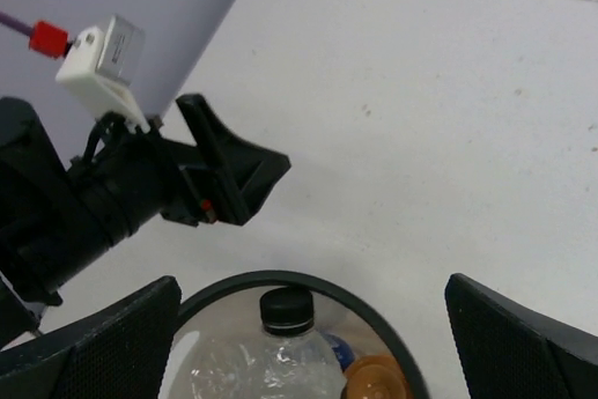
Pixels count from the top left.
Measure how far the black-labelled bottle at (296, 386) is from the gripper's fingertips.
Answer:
128 mm.
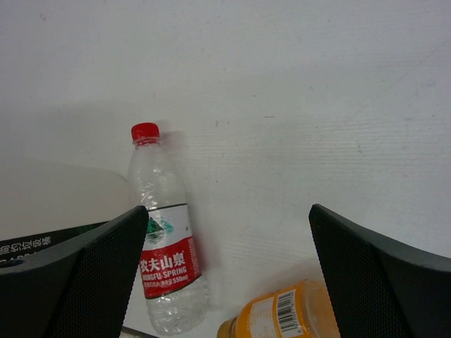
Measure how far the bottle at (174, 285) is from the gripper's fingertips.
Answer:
166 mm.
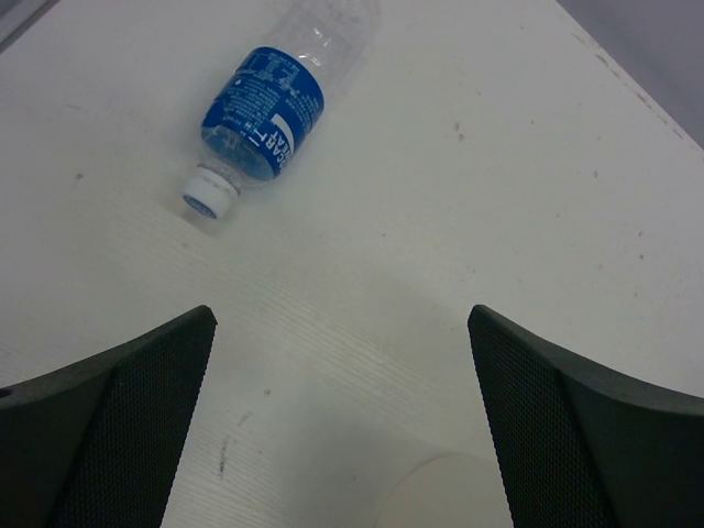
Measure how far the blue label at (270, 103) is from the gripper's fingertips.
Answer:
182 mm.
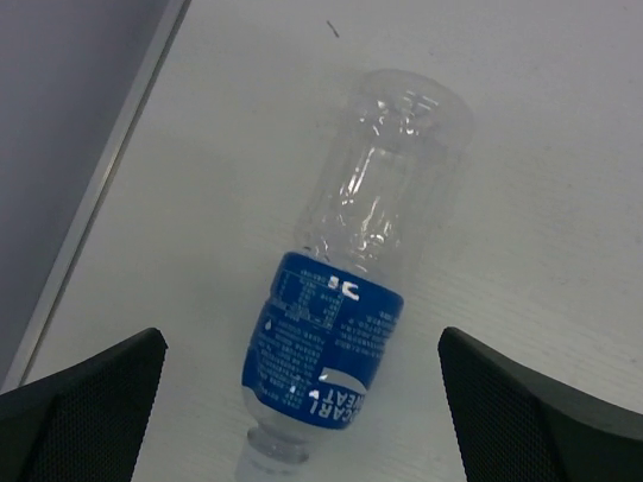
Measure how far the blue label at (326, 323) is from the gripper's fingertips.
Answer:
52 mm.
